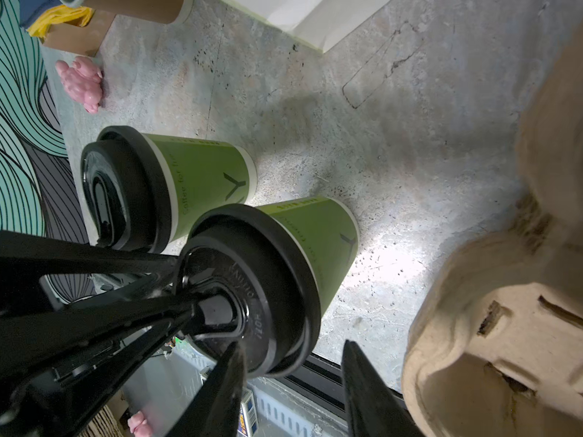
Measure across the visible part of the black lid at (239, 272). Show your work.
Physical size ≈ 8.2 cm
Opposite edges: (217, 208), (276, 376)
Size in pixels = √((276 - 217)² + (376 - 208)²) = 178 px
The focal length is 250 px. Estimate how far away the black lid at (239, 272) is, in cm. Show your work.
Distance from the camera = focal length × physical size / size in pixels = 250 × 8.2 / 178 = 11.5 cm
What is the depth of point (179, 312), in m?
0.12
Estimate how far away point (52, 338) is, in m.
0.08
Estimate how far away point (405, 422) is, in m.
0.06
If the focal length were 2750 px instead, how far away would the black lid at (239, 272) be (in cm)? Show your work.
Distance from the camera = focal length × physical size / size in pixels = 2750 × 8.2 / 178 = 126.7 cm
